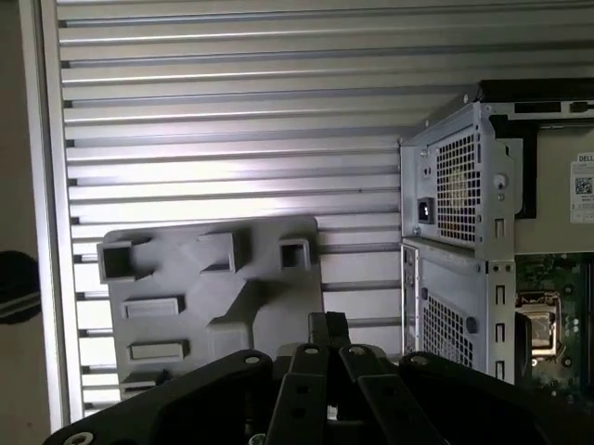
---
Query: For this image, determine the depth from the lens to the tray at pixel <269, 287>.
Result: 37.3 cm
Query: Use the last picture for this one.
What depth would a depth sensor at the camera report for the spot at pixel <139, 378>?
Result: 36.2 cm
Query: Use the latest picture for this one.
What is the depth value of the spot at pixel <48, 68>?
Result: 36.8 cm
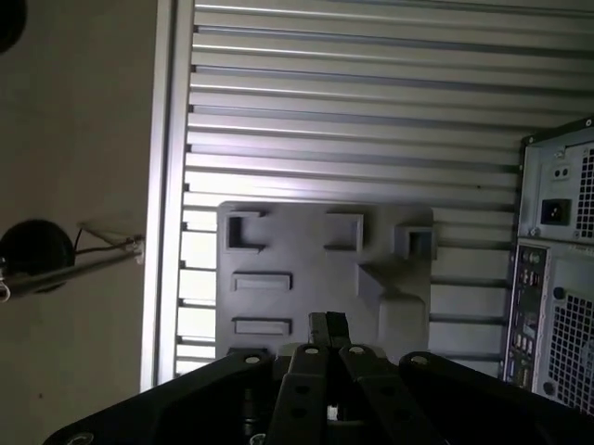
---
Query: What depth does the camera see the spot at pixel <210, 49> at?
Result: 36.4 cm
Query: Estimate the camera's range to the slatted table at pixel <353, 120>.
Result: 36.6 cm
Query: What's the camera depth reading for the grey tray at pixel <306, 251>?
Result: 36.6 cm
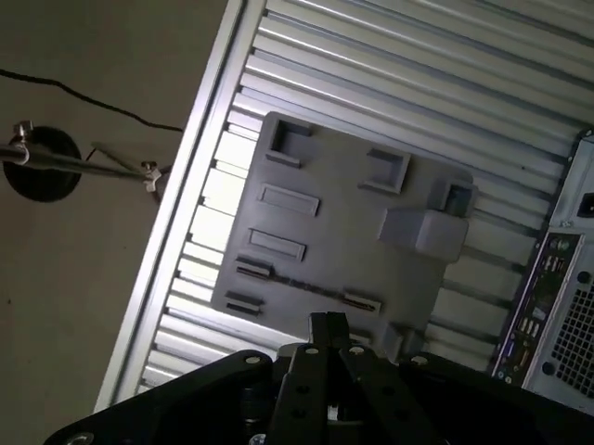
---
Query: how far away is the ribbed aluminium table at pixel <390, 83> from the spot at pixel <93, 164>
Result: 48.0 cm
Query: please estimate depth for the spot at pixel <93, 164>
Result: 58.8 cm
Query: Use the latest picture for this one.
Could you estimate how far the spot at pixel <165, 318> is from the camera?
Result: 37.4 cm
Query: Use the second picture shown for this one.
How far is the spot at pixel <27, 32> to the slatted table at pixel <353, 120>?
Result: 125.6 cm
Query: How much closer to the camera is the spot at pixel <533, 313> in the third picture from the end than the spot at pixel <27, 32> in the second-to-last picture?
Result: 74.9 cm
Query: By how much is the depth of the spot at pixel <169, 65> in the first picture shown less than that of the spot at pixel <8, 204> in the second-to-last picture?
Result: 78.0 cm
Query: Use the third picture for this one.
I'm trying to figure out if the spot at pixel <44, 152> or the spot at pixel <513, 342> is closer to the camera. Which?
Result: the spot at pixel <513, 342>
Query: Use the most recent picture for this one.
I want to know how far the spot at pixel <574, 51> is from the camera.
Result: 36.0 cm
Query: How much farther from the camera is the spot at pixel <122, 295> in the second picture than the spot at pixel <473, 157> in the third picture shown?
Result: 76.5 cm
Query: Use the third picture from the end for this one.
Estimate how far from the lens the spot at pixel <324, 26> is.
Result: 36.0 cm
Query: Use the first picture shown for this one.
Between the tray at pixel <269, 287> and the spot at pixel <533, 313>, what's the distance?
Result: 26.6 cm
